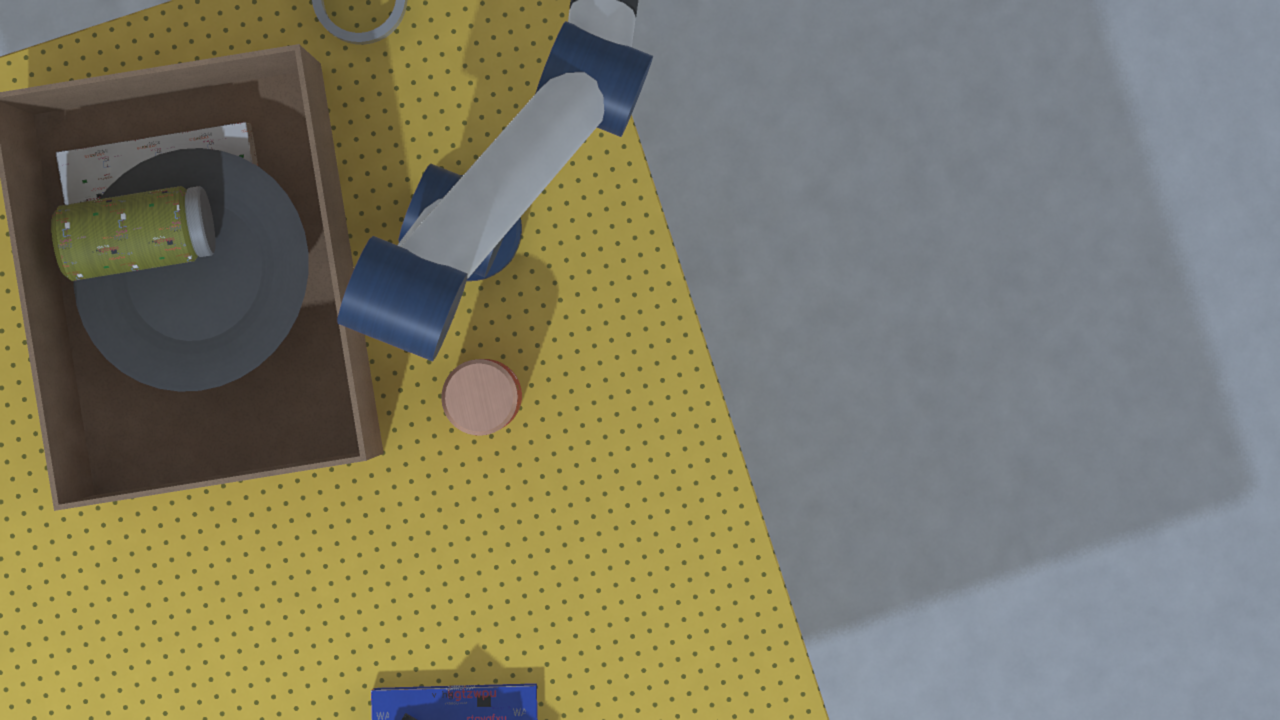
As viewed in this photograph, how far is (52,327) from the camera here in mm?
2600

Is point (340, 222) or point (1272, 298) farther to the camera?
point (1272, 298)

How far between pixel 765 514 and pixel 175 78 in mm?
1317

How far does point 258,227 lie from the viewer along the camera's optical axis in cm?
260.7

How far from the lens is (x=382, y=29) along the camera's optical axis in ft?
8.686

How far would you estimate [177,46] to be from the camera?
267.2cm

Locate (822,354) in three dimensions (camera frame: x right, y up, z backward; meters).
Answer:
(0.250, 0.008, -3.619)

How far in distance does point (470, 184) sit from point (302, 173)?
1.331ft

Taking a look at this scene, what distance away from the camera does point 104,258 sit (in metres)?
2.556

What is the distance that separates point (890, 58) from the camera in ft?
11.870

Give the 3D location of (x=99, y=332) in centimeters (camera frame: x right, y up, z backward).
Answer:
(-53.5, 2.7, -261.4)

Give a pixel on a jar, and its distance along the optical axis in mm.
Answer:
(133, 232), 2548 mm

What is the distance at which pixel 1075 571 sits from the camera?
3.621 m

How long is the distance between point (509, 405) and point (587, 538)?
0.191m

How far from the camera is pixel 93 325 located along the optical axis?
2616mm

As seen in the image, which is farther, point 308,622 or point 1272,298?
point 1272,298

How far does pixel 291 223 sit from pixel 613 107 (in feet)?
1.234

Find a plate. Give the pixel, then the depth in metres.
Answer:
[205,296], 2.611 metres
